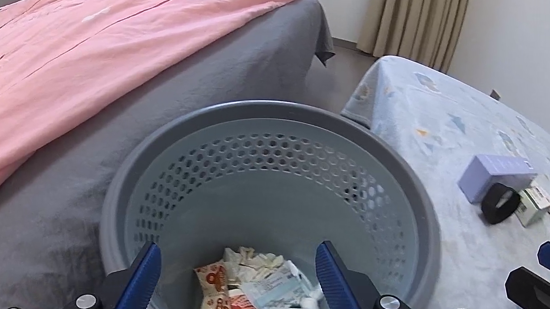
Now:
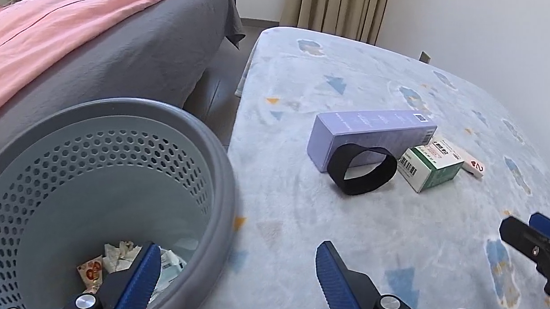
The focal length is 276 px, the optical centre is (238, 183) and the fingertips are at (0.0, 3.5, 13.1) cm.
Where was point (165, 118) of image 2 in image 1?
[350, 133]
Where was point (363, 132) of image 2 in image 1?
[504, 174]
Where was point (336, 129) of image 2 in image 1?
[491, 170]
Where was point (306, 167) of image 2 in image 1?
[461, 198]
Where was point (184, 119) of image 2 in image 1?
[372, 137]
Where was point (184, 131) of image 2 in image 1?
[370, 149]
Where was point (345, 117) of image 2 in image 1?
[492, 160]
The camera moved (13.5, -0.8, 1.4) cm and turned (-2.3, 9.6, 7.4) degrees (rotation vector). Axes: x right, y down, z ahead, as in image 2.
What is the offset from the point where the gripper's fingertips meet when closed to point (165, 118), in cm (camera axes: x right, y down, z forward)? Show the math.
Same point in image 1: (350, 133)
Lens distortion: too large to triangulate
Estimated depth ≈ 26.4 cm
Right of the camera ≈ -7.3 cm
Down from the camera ≈ -6.6 cm
Offset = (right, down, depth) - fingertips = (-7.3, -6.6, 26.4) - (0.0, 3.5, 13.1) = (-7.3, -10.1, 13.3) cm
Is that point where the fingertips would close? no
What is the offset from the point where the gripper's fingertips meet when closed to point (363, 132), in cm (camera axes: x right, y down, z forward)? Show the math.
Same point in image 1: (504, 174)
Lens distortion: too large to triangulate
Estimated depth ≈ 21.6 cm
Right of the camera ≈ 10.7 cm
Down from the camera ≈ -4.4 cm
Offset = (right, down, depth) - fingertips = (10.7, -4.4, 21.6) - (0.0, 3.5, 13.1) = (10.7, -7.9, 8.5) cm
Is that point where the fingertips would close? no
